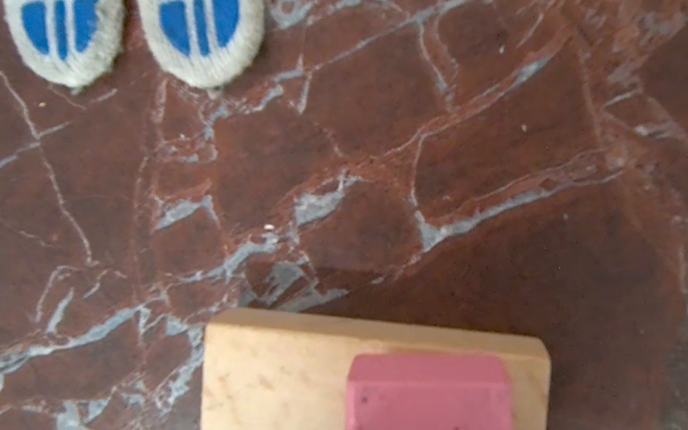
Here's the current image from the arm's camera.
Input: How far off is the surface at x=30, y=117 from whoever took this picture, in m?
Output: 0.139
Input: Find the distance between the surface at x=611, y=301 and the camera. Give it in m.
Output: 0.108
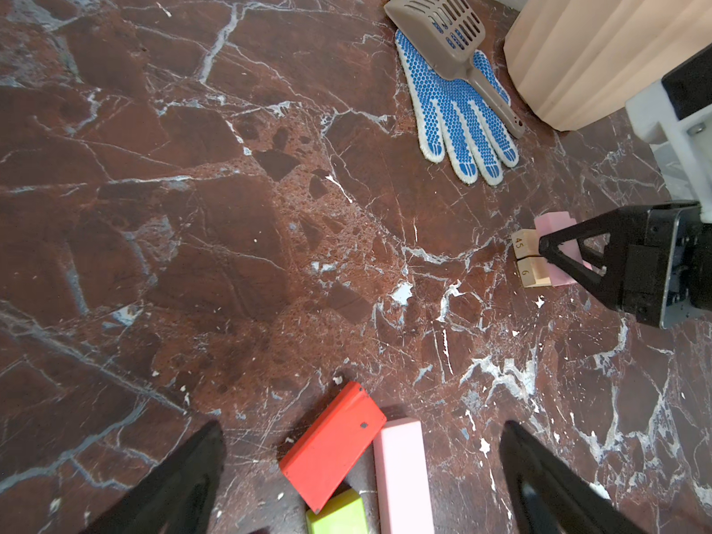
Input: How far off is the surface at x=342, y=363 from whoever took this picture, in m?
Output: 0.200
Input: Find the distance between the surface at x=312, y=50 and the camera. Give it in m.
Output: 0.259
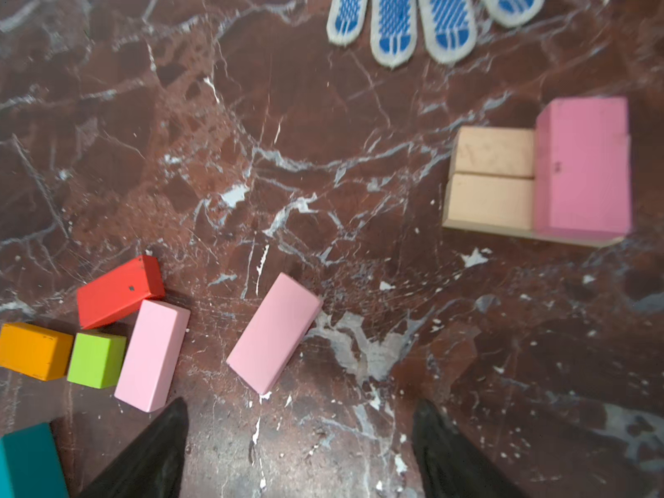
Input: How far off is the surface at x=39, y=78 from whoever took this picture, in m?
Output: 0.253
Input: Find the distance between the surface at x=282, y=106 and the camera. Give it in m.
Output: 0.205
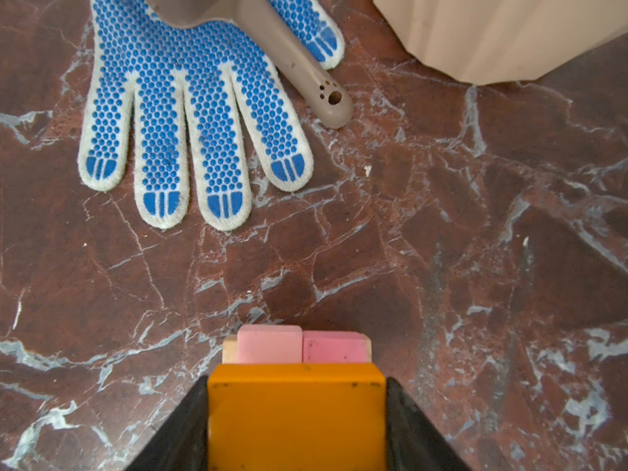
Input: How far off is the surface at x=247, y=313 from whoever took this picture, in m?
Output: 0.145
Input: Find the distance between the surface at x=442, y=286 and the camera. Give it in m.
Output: 0.160
